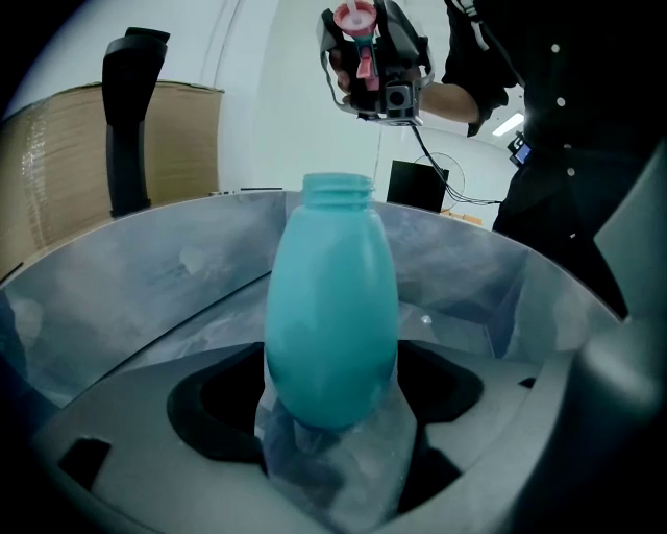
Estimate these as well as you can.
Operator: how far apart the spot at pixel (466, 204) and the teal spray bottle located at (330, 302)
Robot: 2.706 meters
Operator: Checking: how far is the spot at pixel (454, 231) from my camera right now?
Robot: 0.157 meters
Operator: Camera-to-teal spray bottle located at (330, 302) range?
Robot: 0.068 meters
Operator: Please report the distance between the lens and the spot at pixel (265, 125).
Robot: 0.437 meters
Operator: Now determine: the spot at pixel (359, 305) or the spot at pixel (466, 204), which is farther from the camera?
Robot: the spot at pixel (466, 204)
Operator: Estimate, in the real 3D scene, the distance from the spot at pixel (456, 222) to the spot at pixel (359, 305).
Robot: 0.170 meters
